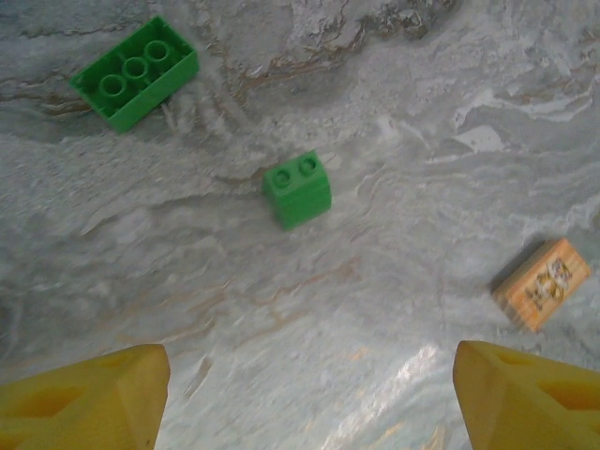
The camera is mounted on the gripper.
<question>With a barrier placed midway between the small green two-stud brick at (298, 189) and the longer green brick at (136, 73), which side of it in the image, left or right, would the arm reach to grab the longer green brick at (136, 73)?</question>
<answer>left</answer>
<question>After a horizontal mirror of the image, is the orange printed tile at (544, 284) found to the left or right of the small green two-stud brick at (298, 189)?</question>
<answer>left</answer>
<question>Suppose I flip the picture like a mirror. Where does the orange printed tile at (544, 284) land relative to the longer green brick at (136, 73): right or left?</question>
<answer>left</answer>
<question>When handing tools across in bottom-to-top image order, which of the small green two-stud brick at (298, 189) or the longer green brick at (136, 73) passes over first?</question>
<answer>the small green two-stud brick</answer>
